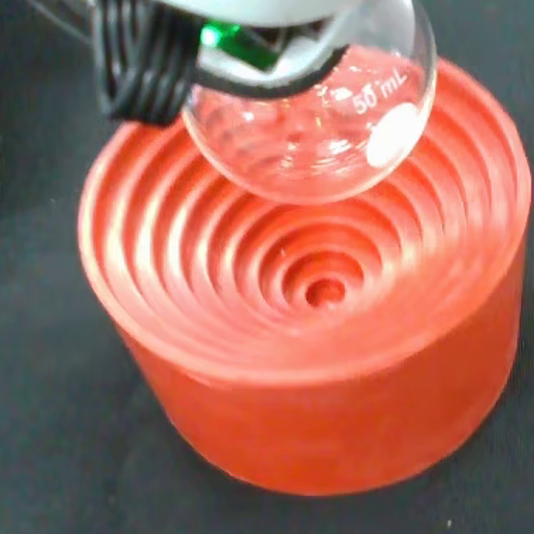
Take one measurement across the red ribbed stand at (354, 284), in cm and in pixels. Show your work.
Actual span ≈ 7.9 cm
Endpoints: (122, 333), (523, 250)
Span in pixels = sqrt((523 - 122)^2 + (333 - 250)^2) = 409 px
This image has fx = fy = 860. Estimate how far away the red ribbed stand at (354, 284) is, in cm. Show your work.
Distance from the camera = focal length * actual span / span in pixels = 860 * 7.9 / 409 = 16.6 cm
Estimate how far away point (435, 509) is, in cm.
18.7
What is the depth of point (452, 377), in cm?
16.9
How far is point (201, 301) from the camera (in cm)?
18.7
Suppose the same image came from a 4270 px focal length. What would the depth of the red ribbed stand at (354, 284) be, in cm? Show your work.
Distance from the camera = focal length * actual span / span in pixels = 4270 * 7.9 / 409 = 82.5 cm
